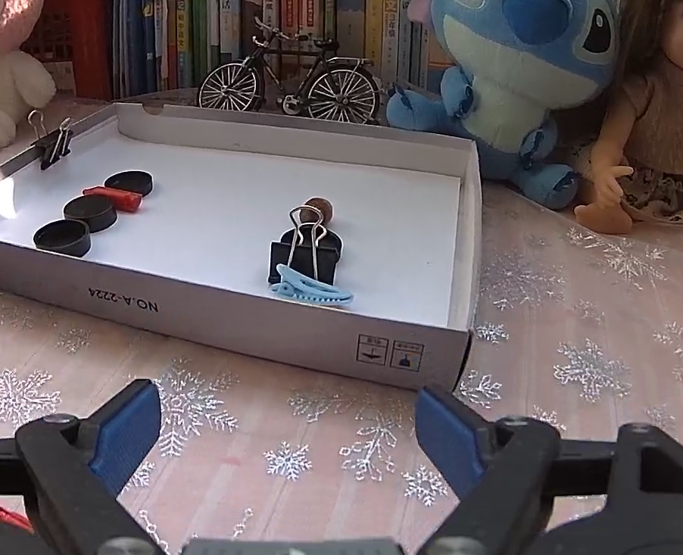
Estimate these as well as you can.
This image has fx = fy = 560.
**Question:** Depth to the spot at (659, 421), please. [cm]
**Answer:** 22.3

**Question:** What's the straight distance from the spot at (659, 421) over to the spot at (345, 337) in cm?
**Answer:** 15.1

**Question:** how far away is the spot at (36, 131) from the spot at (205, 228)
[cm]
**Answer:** 26.4

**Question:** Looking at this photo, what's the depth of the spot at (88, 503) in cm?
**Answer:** 6.4

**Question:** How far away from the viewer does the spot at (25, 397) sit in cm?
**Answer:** 21.2

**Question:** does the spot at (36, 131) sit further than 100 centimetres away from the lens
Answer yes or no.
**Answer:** no

